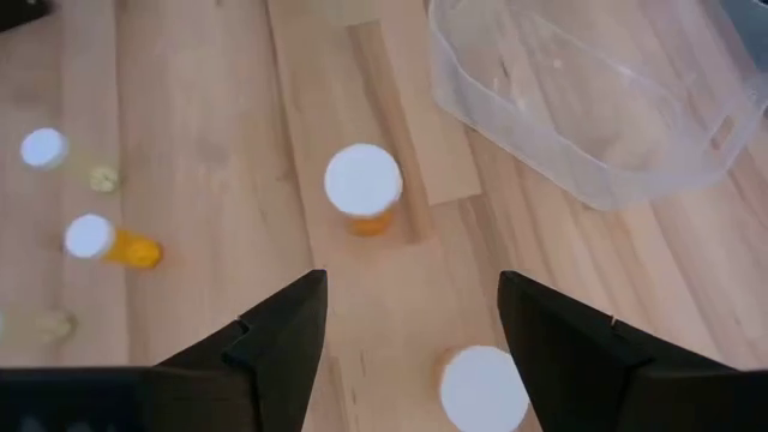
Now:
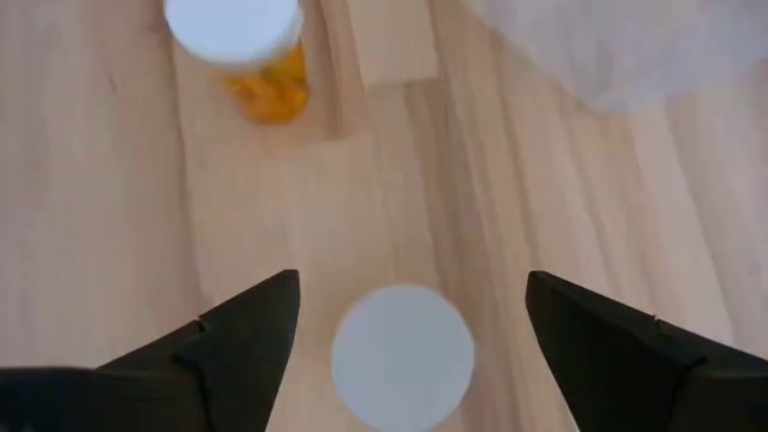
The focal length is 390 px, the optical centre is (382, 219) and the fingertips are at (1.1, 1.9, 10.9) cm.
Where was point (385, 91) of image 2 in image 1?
[445, 207]
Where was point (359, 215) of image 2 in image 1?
[435, 294]
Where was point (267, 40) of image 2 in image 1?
[383, 201]
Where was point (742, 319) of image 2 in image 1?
[733, 360]
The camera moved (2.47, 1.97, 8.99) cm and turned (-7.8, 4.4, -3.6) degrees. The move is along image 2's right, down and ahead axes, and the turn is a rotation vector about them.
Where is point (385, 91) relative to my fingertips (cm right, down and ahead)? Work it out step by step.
Match in image 1: (445, 207)
Lens distortion: small
With the camera's turn undone = (445, 207) rotated by (7.8, -4.4, 3.6) degrees = (417, 157)
Parallax in y = 157 - 91 = 66 px
Pixels from centre = 157 - 219 = -62 px
Depth = (focal length × move down - pixels from centre × move ahead) / parallax = (390 × 1.97 - (-62) × 8.99) / 66 = (768.3 - (-557.38)) / 66 = 1325.68 / 66 = 20.1 cm
Right of the camera = (x - centre x) × depth / focal length = (385 - 382) × 20.1 / 390 = 0.2 cm
Down from the camera = (y - centre y) × depth / focal length = (91 - 219) × 20.1 / 390 = -6.6 cm
From the fingertips = (right, down, depth) - fingertips = (0.2, -6.6, 20.1) - (1.1, 1.9, 10.9) = (-0.9, -8.5, 9.2) cm
Is that point where the fingertips would close? no
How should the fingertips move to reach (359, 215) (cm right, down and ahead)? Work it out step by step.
Match in image 1: (435, 294)
Lens distortion: small
With the camera's turn undone = (435, 294) rotated by (7.8, -4.4, 3.6) degrees = (401, 242)
Parallax in x = 401 - 359 = 42 px
Pixels from centre = 401 - 382 = 19 px
Depth = (focal length × move right - pixels from centre × move ahead) / parallax = (390 × 2.47 - 19 × 8.99) / 42 = (963.3 - 170.81) / 42 = 792.49 / 42 = 18.9 cm
Right of the camera = (x - centre x) × depth / focal length = (359 - 382) × 18.9 / 390 = -1.1 cm
Down from the camera = (y - centre y) × depth / focal length = (215 - 219) × 18.9 / 390 = -0.2 cm
From the fingertips = (right, down, depth) - fingertips = (-1.1, -0.2, 18.9) - (1.1, 1.9, 10.9) = (-2.2, -2.1, 8.0) cm
Is that point where the fingertips would close? no
